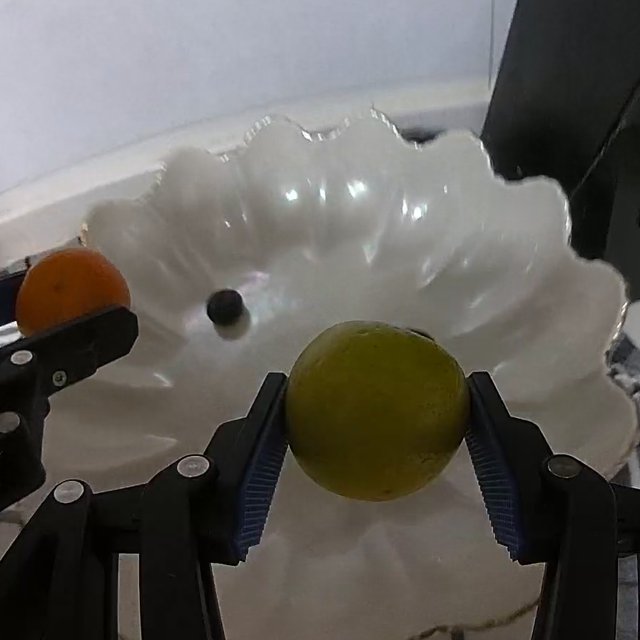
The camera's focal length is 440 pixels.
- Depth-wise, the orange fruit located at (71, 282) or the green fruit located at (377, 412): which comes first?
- The green fruit.
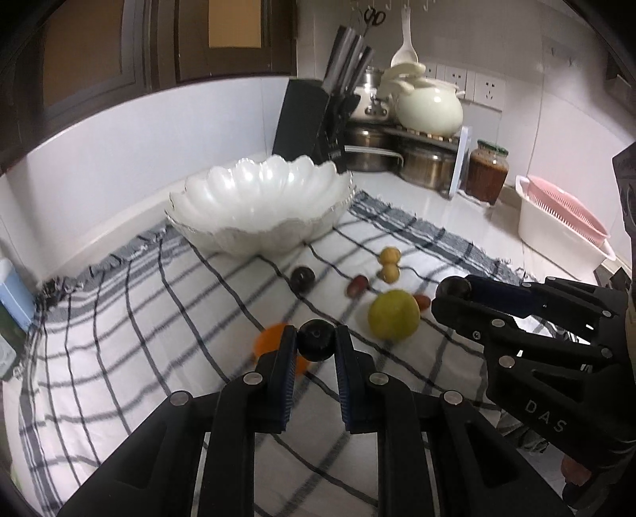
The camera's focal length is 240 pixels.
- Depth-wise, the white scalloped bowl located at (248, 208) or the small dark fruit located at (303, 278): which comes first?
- The small dark fruit.
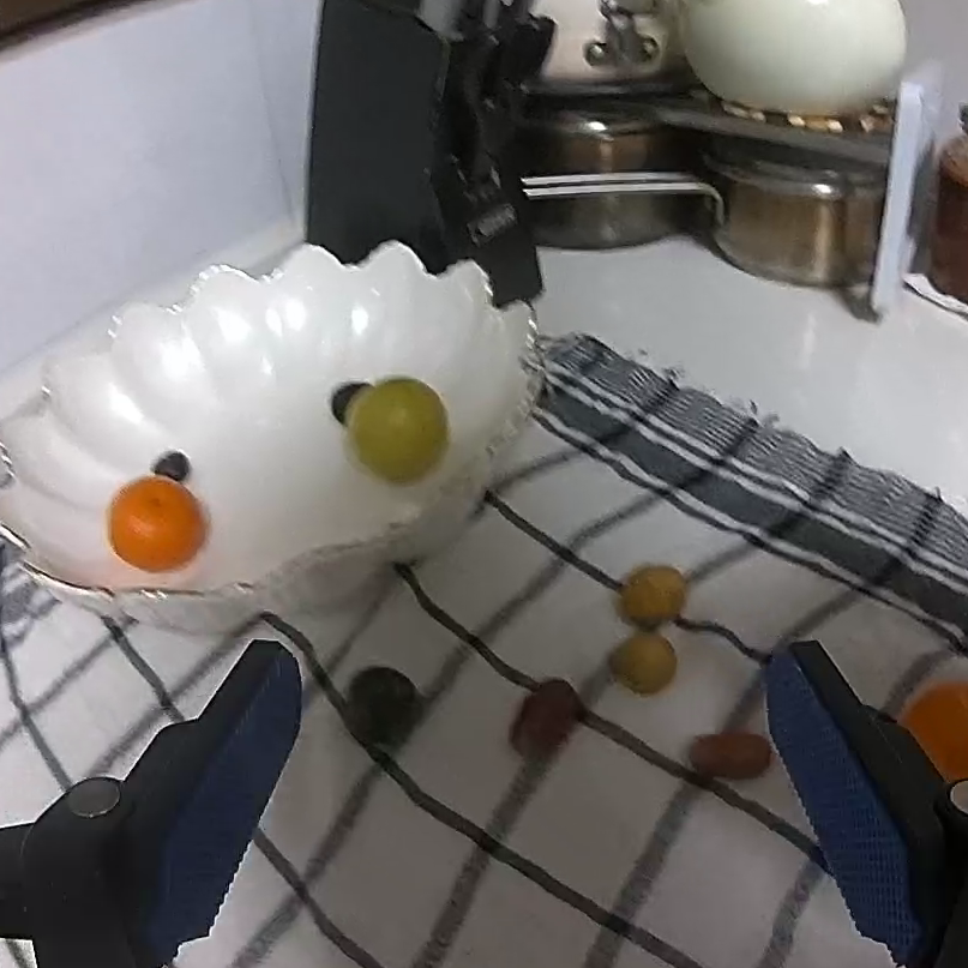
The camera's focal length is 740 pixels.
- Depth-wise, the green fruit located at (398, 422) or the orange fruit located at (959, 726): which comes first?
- The orange fruit.
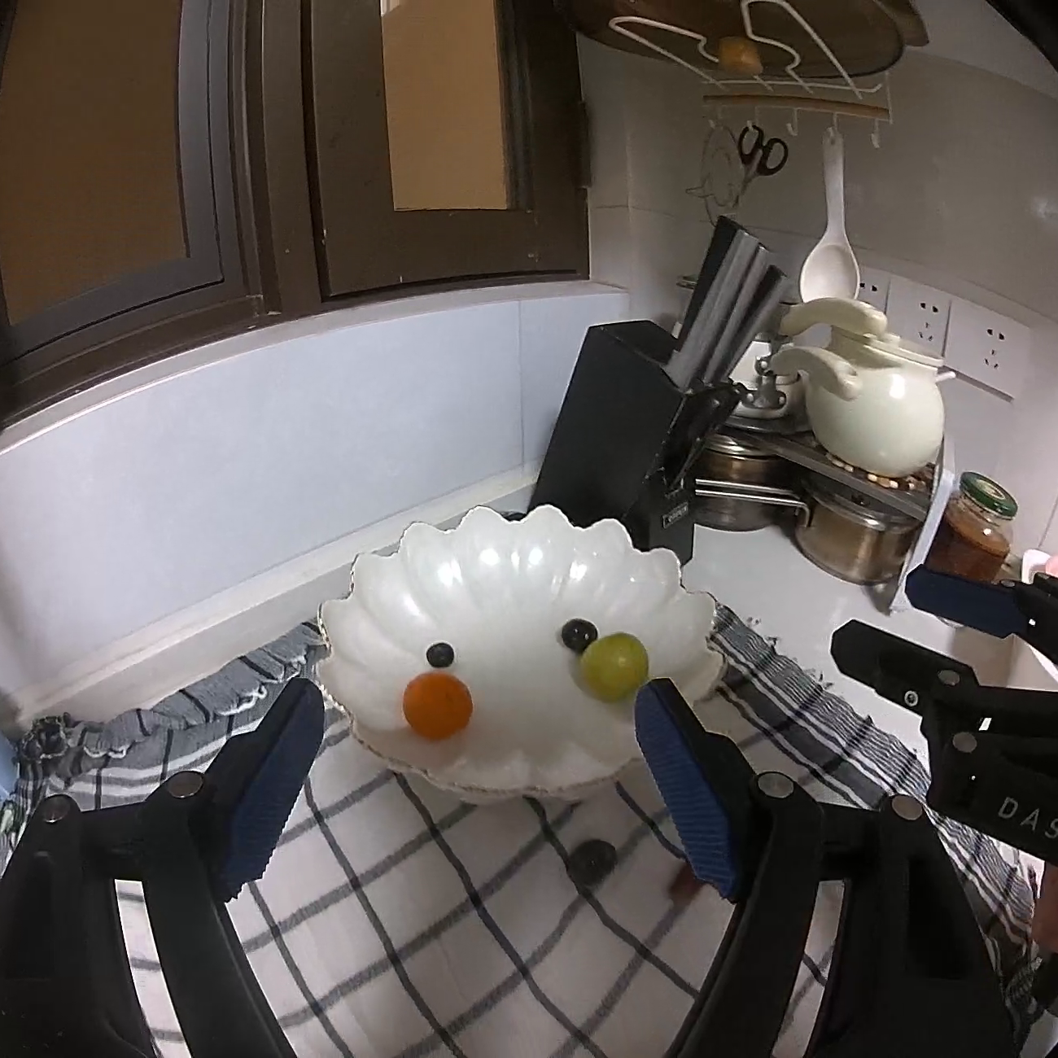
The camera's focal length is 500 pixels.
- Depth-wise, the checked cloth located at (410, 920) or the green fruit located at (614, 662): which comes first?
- The checked cloth.
